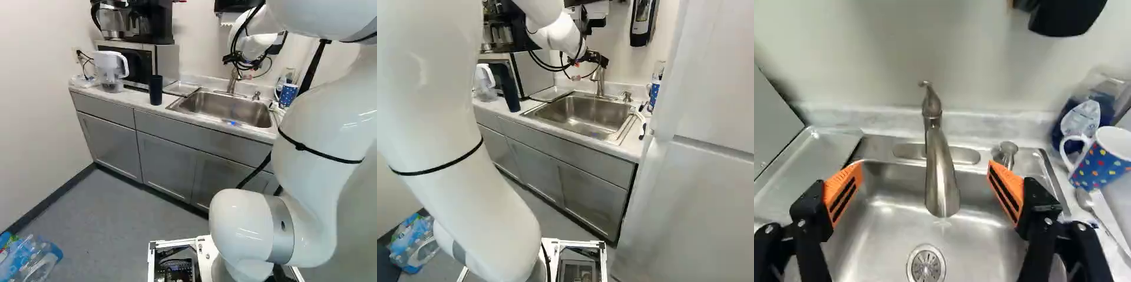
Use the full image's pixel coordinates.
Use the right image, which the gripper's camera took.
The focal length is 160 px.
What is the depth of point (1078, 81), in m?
0.360
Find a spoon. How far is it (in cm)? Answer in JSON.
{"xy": [1096, 215], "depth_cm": 32.5}
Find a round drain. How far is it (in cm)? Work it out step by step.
Location: (927, 264)
Opposite edges: (907, 262), (944, 262)
Apparent span = 944 - 907 = 37 px
Real span ~ 11.3 cm
Depth = focal length * real span / apparent span = 160 * 11.3 / 37 = 48.9 cm
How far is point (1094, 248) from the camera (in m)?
0.085
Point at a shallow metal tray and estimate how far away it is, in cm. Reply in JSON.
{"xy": [805, 173], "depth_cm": 47.5}
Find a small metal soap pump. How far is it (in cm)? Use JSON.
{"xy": [1008, 154], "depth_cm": 40.5}
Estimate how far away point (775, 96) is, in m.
0.477
